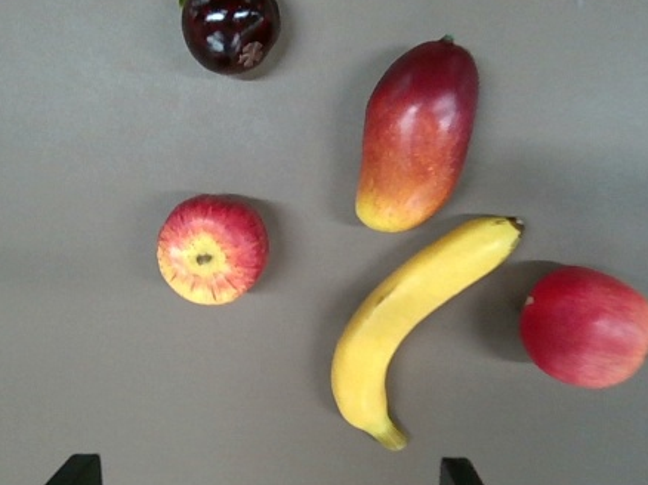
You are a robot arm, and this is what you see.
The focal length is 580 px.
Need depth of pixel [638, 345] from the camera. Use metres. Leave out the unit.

0.346

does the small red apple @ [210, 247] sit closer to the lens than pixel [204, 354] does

Yes

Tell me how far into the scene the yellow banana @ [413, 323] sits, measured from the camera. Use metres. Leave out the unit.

0.388

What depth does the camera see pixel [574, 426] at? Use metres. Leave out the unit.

0.432

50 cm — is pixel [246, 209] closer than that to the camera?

Yes

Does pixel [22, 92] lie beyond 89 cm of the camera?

No

